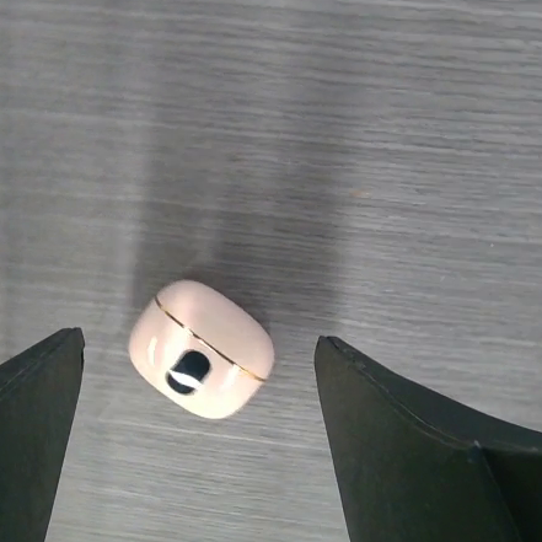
Width-wise, the cream case comes in at 5.3 centimeters.
The estimated depth of the cream case from the camera is 17.7 centimeters.
